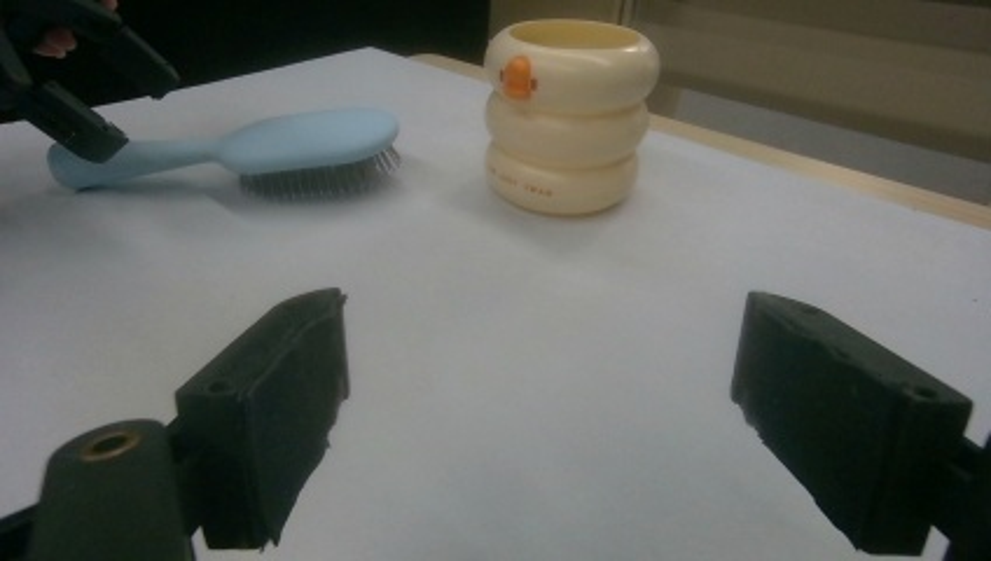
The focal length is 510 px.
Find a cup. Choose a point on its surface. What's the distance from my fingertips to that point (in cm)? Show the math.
Where the fingertips would meet: at (535, 309), depth ~ 11.2 cm
Cup: at (573, 68), depth ~ 26.7 cm
Forward = object depth - fingertip depth = 26.7 - 11.2 = 15.5 cm
Right of the fingertips ~ 3.3 cm
Down from the fingertips ~ -11.8 cm
Total distance = sqrt(forward**2 + right**2 + down**2) = sqrt(15.5**2 + 3.3**2 + (-11.8)**2) = 19.8 cm
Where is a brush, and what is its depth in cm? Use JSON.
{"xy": [319, 155], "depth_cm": 32.3}
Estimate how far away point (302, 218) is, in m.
0.32
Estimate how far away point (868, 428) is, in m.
0.07
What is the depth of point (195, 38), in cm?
80.0
